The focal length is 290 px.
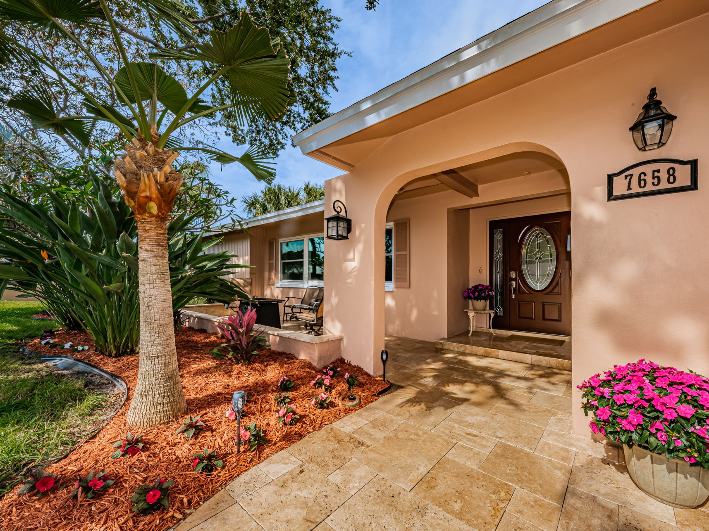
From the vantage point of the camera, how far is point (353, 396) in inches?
112

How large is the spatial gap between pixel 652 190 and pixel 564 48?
3.87 ft

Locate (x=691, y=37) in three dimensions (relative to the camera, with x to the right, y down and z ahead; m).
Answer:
(2.21, -1.50, 1.77)

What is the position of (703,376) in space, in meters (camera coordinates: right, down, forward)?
(2.19, 0.69, 1.72)

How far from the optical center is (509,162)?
3.91 m

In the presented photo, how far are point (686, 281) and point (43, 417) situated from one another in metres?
4.59

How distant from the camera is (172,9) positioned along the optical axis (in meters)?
2.13

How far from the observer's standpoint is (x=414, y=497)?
162 cm

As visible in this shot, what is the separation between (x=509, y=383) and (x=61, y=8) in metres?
5.03

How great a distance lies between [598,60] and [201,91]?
3.04m

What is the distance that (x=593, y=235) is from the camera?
6.89 ft

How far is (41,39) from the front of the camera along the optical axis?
18.5ft

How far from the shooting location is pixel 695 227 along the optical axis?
1.75 metres

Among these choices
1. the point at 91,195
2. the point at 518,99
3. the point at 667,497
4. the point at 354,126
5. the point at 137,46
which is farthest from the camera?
the point at 137,46

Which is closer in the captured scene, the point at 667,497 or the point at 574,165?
the point at 667,497

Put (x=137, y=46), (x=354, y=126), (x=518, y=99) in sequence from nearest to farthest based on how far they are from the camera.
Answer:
(x=518, y=99)
(x=354, y=126)
(x=137, y=46)

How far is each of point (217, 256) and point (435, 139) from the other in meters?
3.19

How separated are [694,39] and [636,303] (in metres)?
1.77

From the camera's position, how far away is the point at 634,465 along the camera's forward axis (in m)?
1.64

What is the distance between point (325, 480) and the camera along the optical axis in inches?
69.3

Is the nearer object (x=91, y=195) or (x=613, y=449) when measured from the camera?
(x=613, y=449)

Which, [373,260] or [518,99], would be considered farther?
[373,260]

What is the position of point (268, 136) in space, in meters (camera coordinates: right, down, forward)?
(-1.89, -2.89, 6.39)
